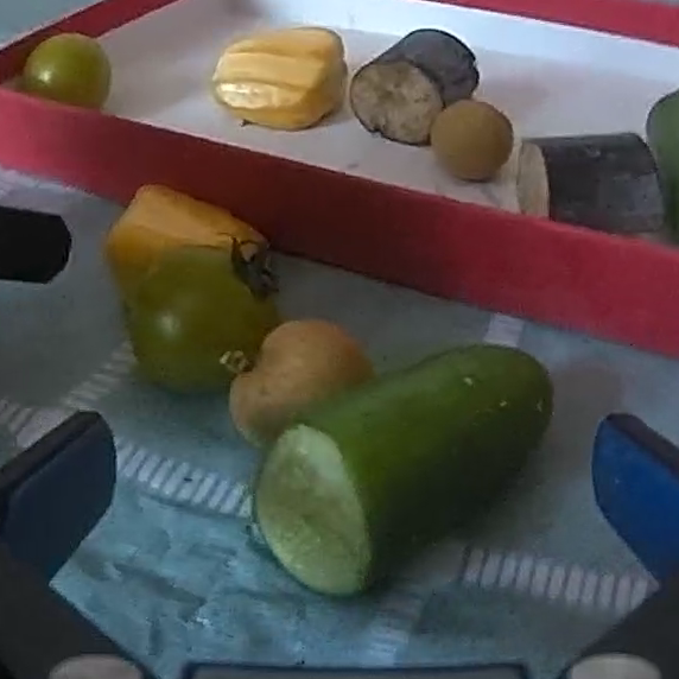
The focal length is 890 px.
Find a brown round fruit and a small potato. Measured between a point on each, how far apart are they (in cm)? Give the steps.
Brown round fruit: at (470, 139), depth ≈ 28.6 cm
Small potato: at (296, 374), depth ≈ 17.8 cm
Gap in the image plane ≈ 7.5 cm
Depth gap = 28.6 - 17.8 = 10.8 cm
Straight-line distance = sqrt(gap in the image plane^2 + depth gap^2) = sqrt(7.5^2 + 10.8^2) = 13.1 cm
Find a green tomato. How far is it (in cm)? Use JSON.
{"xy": [70, 71], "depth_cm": 31.5}
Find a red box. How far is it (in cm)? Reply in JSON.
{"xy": [385, 220], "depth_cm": 23.3}
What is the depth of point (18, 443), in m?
0.189
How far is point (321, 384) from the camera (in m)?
0.177
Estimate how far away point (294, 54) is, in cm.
32.3
